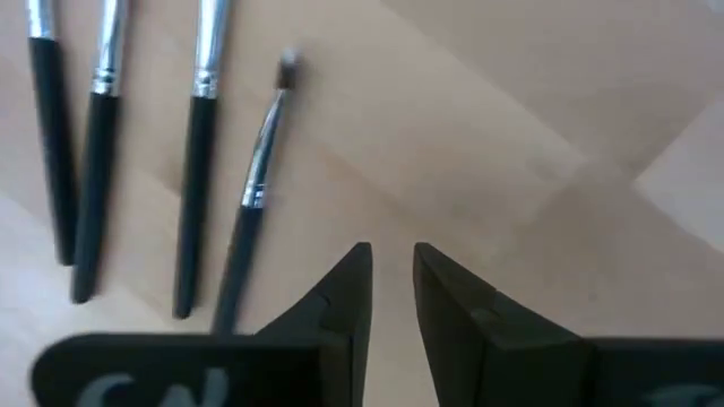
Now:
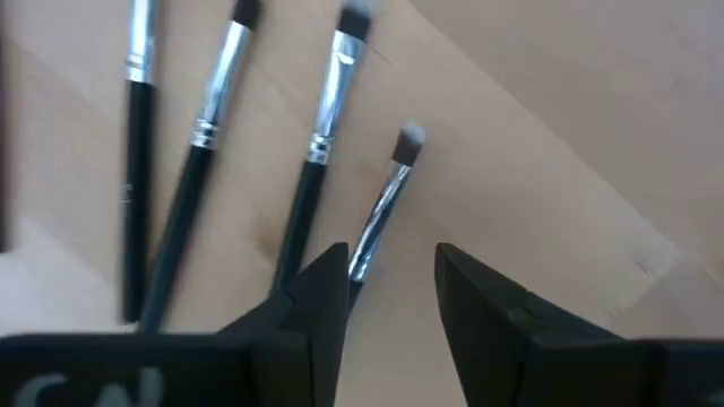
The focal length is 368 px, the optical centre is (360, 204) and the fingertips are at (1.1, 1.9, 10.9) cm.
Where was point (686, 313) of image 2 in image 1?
[590, 214]
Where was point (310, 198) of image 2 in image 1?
[205, 132]
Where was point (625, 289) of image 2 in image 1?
[532, 198]
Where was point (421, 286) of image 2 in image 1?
[327, 214]
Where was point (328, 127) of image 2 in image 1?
[210, 61]
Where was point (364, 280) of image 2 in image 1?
[262, 207]
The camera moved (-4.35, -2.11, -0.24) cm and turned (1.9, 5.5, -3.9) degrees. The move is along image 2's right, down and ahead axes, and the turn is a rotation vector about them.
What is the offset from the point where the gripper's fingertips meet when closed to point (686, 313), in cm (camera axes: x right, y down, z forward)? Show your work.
Same point in image 1: (590, 214)
Lens distortion: small
Without the rotation = (590, 214) rotated by (-1.9, -5.5, 3.9) degrees = (542, 239)
Parallax in x = 542 - 686 = -144 px
Pixels from centre = 542 - 360 = 182 px
Depth = (focal length * move right - pixels from centre * move ahead) / parallax = (368 * (-4.35) - 182 * (-0.24)) / (-144) = (-1600.8 - (-43.68)) / (-144) = -1557.12 / (-144) = 10.8 cm
Right of the camera = (x - centre x) * depth / focal length = (686 - 360) * 10.8 / 368 = 9.6 cm
Down from the camera = (y - centre y) * depth / focal length = (313 - 204) * 10.8 / 368 = 3.2 cm
Offset = (right, down, depth) - fingertips = (9.6, 3.2, 10.8) - (1.1, 1.9, 10.9) = (8.5, 1.3, -0.1) cm
Between the fingers? no
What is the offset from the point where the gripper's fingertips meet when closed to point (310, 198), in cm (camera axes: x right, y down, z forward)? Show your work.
Same point in image 1: (205, 132)
Lens distortion: small
Without the rotation = (205, 132) rotated by (-1.9, -5.5, 3.9) degrees = (168, 130)
Parallax in x = 168 - 310 = -142 px
Pixels from centre = 168 - 360 = -192 px
Depth = (focal length * move right - pixels from centre * move ahead) / parallax = (368 * (-4.35) - (-192) * (-0.24)) / (-142) = (-1600.8 - 46.08) / (-142) = -1646.88 / (-142) = 11.6 cm
Right of the camera = (x - centre x) * depth / focal length = (310 - 360) * 11.6 / 368 = -1.6 cm
Down from the camera = (y - centre y) * depth / focal length = (198 - 204) * 11.6 / 368 = -0.2 cm
Offset = (right, down, depth) - fingertips = (-1.6, -0.2, 11.6) - (1.1, 1.9, 10.9) = (-2.7, -2.1, 0.7) cm
Between the fingers? maybe
